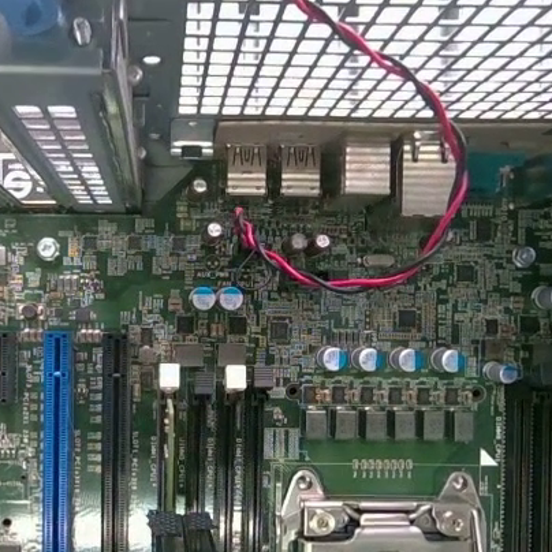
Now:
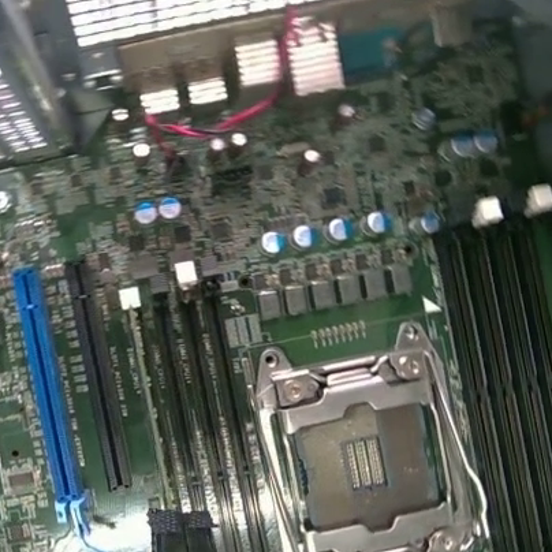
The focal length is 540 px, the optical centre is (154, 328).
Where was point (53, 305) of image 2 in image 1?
[82, 373]
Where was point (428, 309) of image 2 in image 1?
[484, 462]
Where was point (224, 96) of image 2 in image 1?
[317, 191]
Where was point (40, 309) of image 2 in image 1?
[67, 377]
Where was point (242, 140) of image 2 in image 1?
[325, 241]
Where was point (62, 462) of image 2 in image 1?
[56, 542]
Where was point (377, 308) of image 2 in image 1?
[430, 450]
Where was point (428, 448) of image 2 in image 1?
out of view
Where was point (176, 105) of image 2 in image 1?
[264, 190]
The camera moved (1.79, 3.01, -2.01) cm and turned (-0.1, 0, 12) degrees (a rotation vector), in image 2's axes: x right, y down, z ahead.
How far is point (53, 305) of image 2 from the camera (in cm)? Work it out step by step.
Match in image 1: (82, 373)
Lens distortion: small
With the camera's turn undone = (82, 373) rotated by (0.1, 0, -12) degrees = (93, 386)
Disparity in y = 386 - 305 = 81 px
Pixels from centre = 386 - 328 = 58 px
Depth = (focal length * move down - pixels from centre * move ahead) / disparity = (540 * 3.01 - 58 * (-2.01)) / 81 = (1625.4 - (-116.58)) / 81 = 1741.98 / 81 = 21.5 cm
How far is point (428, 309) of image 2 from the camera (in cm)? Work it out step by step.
Match in image 1: (484, 462)
Lens distortion: small
With the camera's turn undone = (484, 462) rotated by (0.1, 0, -12) degrees = (504, 390)
Disparity in y = 390 - 309 = 81 px
Pixels from centre = 390 - 328 = 62 px
Depth = (focal length * move down - pixels from centre * move ahead) / disparity = (540 * 3.01 - 62 * (-2.01)) / 81 = (1625.4 - (-124.62)) / 81 = 1750.02 / 81 = 21.6 cm
